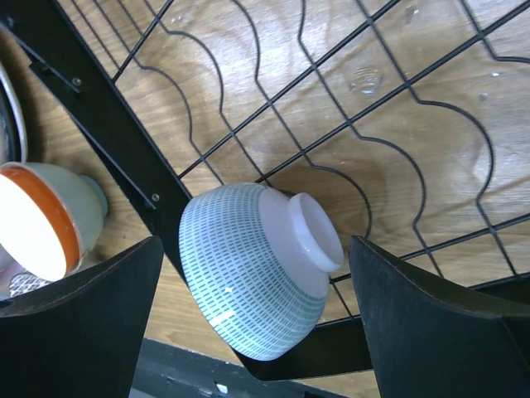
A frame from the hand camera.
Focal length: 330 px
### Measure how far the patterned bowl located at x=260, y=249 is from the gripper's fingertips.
around 1.3 centimetres

